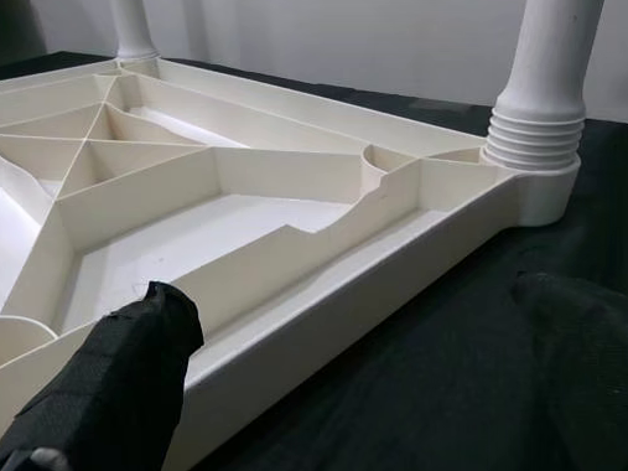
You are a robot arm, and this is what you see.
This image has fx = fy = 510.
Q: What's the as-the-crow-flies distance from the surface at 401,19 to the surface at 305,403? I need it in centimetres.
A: They're about 50.2cm apart.
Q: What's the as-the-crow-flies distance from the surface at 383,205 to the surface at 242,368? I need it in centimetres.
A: They're about 14.1cm apart.
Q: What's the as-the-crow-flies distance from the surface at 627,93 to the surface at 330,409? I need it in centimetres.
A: They're about 44.3cm apart.
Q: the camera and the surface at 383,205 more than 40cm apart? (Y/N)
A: N
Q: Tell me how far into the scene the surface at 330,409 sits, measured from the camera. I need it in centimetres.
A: Roughly 18.0cm.
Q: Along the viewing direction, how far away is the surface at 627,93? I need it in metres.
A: 0.463m, roughly.
